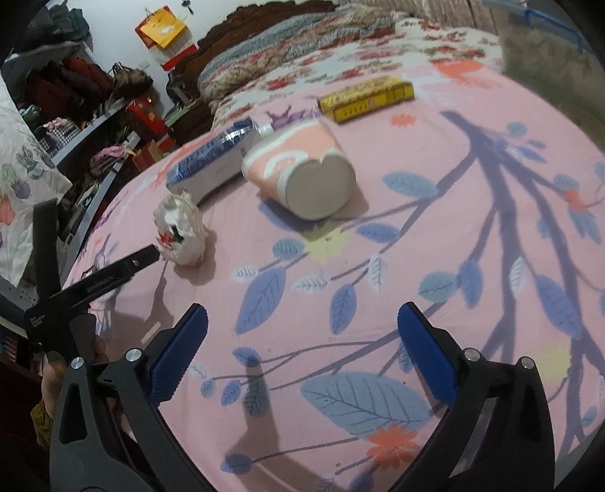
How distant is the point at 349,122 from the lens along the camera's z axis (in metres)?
0.25

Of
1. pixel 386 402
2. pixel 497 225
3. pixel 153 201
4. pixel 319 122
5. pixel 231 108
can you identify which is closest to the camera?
pixel 386 402

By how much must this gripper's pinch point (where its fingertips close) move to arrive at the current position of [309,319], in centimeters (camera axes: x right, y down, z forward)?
(0.3, 1.0, 0.9)

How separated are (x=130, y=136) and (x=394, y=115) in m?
2.14

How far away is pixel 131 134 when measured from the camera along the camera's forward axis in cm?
144.4

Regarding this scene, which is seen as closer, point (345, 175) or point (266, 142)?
point (345, 175)

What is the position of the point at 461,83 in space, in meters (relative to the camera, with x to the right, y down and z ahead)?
(0.263, -0.264, 0.247)

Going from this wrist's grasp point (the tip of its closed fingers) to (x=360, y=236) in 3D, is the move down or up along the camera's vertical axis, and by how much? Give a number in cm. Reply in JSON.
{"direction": "up", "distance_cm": 4.1}

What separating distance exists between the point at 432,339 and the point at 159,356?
0.10 m

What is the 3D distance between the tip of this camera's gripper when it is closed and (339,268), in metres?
0.04

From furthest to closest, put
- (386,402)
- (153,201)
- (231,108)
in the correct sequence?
1. (231,108)
2. (153,201)
3. (386,402)

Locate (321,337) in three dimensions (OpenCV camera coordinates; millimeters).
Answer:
(12, 55, 129)

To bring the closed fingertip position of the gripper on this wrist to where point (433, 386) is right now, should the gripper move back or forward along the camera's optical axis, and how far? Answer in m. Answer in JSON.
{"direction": "back", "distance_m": 0.063}

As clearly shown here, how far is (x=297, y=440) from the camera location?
0.10 metres

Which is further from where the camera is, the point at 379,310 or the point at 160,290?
the point at 160,290

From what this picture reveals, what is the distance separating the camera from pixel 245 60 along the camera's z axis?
118.8 cm

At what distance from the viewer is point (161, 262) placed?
23.1 cm

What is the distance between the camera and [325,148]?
0.497ft

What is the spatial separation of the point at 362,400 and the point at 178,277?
0.630 ft

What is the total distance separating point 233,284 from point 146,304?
121 mm

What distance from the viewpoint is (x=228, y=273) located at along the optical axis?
183mm

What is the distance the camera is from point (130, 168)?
1284 millimetres

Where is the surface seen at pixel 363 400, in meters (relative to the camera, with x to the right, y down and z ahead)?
(0.033, 0.083, 0.100)

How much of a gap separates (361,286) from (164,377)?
0.380ft

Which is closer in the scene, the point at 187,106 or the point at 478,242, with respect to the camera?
the point at 478,242

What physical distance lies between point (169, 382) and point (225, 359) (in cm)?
8.2

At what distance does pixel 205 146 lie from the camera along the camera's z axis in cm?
23.4
